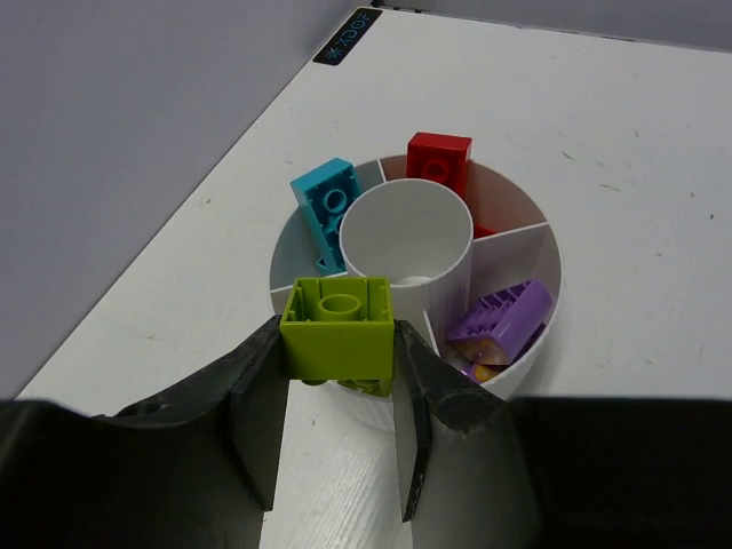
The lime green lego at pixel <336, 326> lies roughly 23 mm from the fingertips.
